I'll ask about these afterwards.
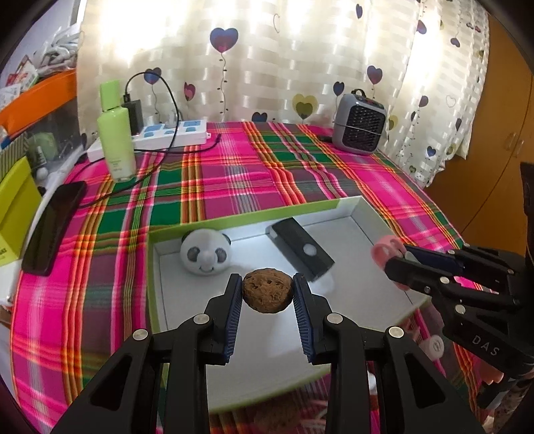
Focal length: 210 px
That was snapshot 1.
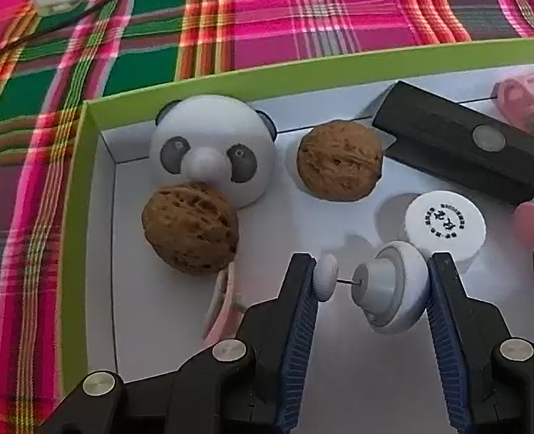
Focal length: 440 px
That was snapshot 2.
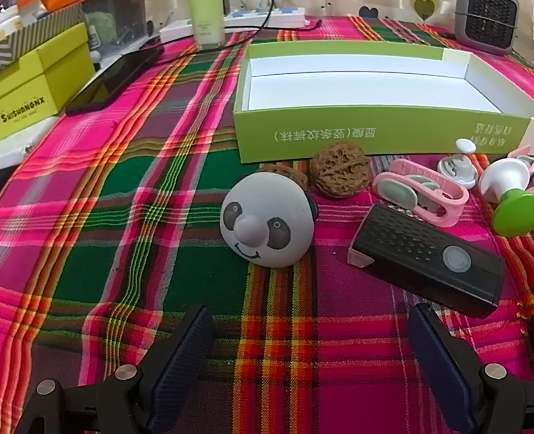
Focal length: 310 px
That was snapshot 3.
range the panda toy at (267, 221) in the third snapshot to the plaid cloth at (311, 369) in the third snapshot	6 centimetres
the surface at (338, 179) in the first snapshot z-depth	31 centimetres
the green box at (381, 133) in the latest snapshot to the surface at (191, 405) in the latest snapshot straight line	17 centimetres
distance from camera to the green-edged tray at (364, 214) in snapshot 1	23 centimetres
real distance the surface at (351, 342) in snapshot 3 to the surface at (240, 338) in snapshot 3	4 centimetres
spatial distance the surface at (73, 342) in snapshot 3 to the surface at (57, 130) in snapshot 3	27 centimetres
